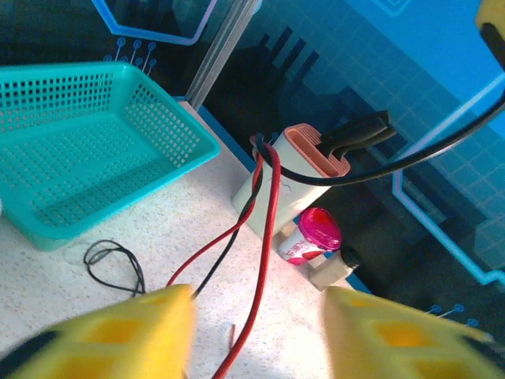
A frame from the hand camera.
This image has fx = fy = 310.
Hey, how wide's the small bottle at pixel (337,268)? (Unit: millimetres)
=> 44 mm wide.
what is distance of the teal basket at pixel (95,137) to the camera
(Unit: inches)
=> About 22.1 in from the camera.
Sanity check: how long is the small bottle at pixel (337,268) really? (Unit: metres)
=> Maybe 0.111 m.
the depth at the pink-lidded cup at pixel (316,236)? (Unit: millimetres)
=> Roughly 570 mm from the viewpoint.
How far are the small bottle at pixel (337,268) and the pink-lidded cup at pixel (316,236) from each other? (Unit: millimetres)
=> Roughly 83 mm in a straight line.
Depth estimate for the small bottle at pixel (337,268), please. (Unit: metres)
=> Approximately 0.594 m.
